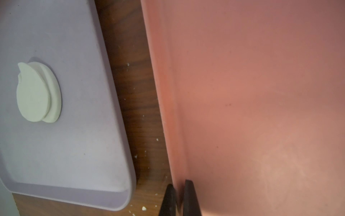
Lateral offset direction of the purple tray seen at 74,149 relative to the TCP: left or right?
Left for the purple tray seen at 74,149.
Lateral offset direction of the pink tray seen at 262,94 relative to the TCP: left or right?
Right for the pink tray seen at 262,94.
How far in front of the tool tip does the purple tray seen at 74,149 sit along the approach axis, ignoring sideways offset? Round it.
The purple tray seen at 74,149 is 0.04 m ahead.
